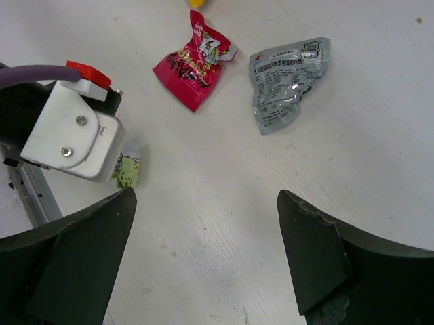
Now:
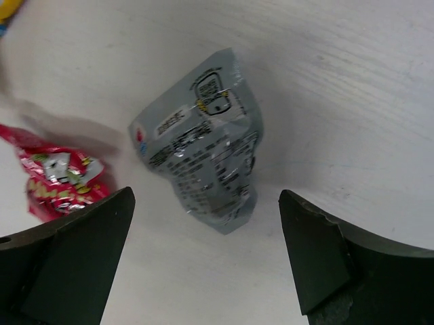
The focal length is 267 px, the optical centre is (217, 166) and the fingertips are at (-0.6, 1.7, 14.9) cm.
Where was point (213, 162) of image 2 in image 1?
[293, 76]
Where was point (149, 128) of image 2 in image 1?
[268, 54]
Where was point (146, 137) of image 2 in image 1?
[263, 57]
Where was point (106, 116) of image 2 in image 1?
[243, 45]
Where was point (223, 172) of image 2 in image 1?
[295, 81]
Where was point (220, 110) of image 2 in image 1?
[311, 56]
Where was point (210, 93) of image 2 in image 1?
[311, 48]
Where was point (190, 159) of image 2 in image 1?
[282, 70]
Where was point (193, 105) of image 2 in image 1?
[300, 50]
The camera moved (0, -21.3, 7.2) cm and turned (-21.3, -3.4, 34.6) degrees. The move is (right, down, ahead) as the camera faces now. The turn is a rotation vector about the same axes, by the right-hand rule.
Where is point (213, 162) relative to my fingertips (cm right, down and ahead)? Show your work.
Same point in image 1: (293, 76)
Lens distortion: small
Corrected for the turn = (293, 76) rotated by (21.3, 3.4, -34.6) degrees = (214, -98)
Disparity in y = -98 - 162 = -260 px
Pixels from centre = -98 - 166 = -264 px
Depth = (focal length * move down - pixels from centre * move ahead) / disparity = (267 * (-21.3) - (-264) * 7.2) / (-260) = (-5687.1 - (-1900.8)) / (-260) = -3786.3 / (-260) = 14.6 cm
Right of the camera = (x - centre x) * depth / focal length = (213 - 217) * 14.6 / 267 = -0.2 cm
Down from the camera = (y - centre y) * depth / focal length = (162 - 166) * 14.6 / 267 = -0.2 cm
Offset = (right, down, depth) - fingertips = (-0.2, -0.2, 14.6) - (-0.6, 1.7, 14.9) = (0.4, -1.9, -0.3) cm
Is that point where the fingertips would close? maybe
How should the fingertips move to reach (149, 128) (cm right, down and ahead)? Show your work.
Same point in image 1: (268, 54)
Lens distortion: small
Corrected for the turn = (268, 54) rotated by (21.3, 3.4, -34.6) degrees = (171, -106)
Disparity in y = -106 - 128 = -234 px
Pixels from centre = -106 - 166 = -272 px
Depth = (focal length * move down - pixels from centre * move ahead) / disparity = (267 * (-21.3) - (-272) * 7.2) / (-234) = (-5687.1 - (-1958.4)) / (-234) = -3728.7 / (-234) = 15.9 cm
Right of the camera = (x - centre x) * depth / focal length = (149 - 217) * 15.9 / 267 = -4.0 cm
Down from the camera = (y - centre y) * depth / focal length = (128 - 166) * 15.9 / 267 = -2.3 cm
Offset = (right, down, depth) - fingertips = (-4.0, -2.3, 15.9) - (-0.6, 1.7, 14.9) = (-3.4, -4.0, 1.0) cm
Is that point where the fingertips would close? no
